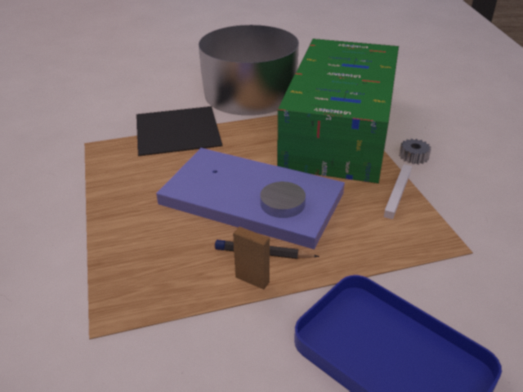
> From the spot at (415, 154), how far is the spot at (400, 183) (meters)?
0.054
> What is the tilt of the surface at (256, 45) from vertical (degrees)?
1
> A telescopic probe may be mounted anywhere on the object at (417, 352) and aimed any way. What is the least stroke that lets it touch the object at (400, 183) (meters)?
0.094
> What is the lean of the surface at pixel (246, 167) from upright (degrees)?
90
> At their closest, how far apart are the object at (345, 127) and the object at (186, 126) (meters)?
0.070
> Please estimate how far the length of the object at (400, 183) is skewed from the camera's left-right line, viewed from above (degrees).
66
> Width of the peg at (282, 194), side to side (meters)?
0.042
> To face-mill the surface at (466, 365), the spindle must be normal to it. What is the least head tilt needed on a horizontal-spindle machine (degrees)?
90
